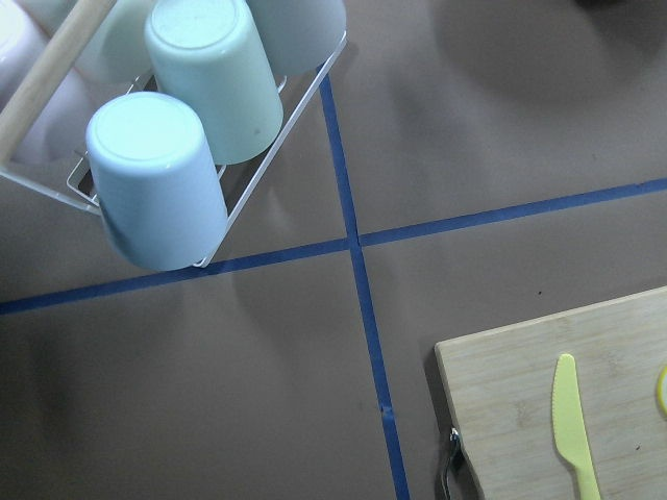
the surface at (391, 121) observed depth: 40.1 centimetres.
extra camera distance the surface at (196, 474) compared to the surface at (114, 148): 13.2 centimetres.
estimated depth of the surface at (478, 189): 39.2 centimetres.
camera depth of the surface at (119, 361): 37.9 centimetres.
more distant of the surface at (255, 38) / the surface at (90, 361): The surface at (90, 361).
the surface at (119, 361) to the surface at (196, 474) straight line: 10.5 centimetres.
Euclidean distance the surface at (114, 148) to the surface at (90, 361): 21.5 centimetres.
